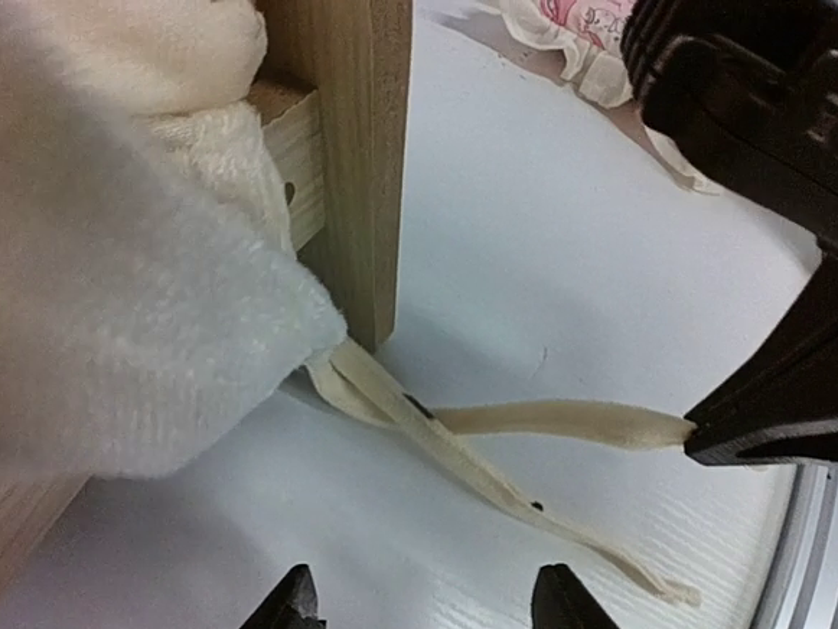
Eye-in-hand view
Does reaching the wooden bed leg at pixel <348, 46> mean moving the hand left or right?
left
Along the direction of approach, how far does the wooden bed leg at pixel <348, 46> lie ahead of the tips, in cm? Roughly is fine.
4 centimetres
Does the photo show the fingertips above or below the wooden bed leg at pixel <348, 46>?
below
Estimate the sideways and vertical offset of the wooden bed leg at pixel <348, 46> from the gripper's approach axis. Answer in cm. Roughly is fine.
left by 2 centimetres; up by 10 centimetres
